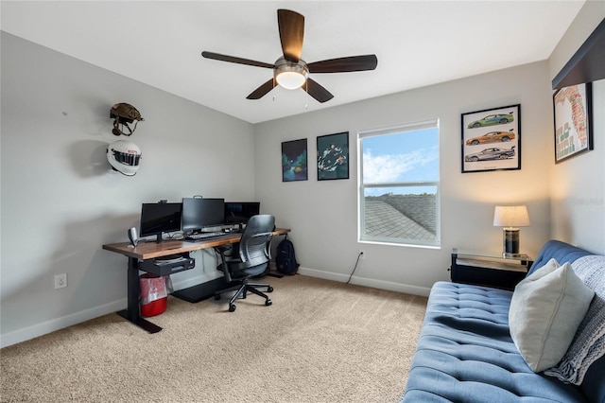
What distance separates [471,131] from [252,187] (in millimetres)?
3229

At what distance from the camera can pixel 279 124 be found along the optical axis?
4098 mm

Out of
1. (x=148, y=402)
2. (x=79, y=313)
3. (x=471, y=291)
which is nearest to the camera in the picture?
(x=148, y=402)

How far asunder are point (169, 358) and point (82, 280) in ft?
4.34

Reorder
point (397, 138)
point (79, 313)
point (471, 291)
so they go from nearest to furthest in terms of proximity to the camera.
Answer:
point (471, 291) < point (79, 313) < point (397, 138)

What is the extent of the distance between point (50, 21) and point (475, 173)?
402 centimetres

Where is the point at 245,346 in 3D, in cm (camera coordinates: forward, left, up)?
(198, 46, -116)

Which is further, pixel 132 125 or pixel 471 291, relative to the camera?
pixel 132 125

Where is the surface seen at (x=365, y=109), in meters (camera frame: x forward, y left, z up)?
(3.35, -0.85, 1.24)

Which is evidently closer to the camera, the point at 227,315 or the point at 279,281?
the point at 227,315

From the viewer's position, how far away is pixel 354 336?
6.96 feet

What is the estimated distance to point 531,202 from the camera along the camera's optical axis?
246 centimetres

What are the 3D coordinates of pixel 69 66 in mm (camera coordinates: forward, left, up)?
(2326, 2182, 1261)

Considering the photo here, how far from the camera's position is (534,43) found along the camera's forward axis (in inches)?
84.4

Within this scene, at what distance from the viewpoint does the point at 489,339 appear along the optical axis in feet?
4.35

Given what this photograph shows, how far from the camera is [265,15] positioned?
1.80m

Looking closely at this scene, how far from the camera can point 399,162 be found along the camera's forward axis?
10.7 feet

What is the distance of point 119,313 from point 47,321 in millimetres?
525

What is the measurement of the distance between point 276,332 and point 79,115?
276 cm

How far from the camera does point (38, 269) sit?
2.14 m

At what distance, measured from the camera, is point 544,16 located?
5.99ft

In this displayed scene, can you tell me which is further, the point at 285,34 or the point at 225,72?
the point at 225,72

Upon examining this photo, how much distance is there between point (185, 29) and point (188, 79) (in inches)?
34.7
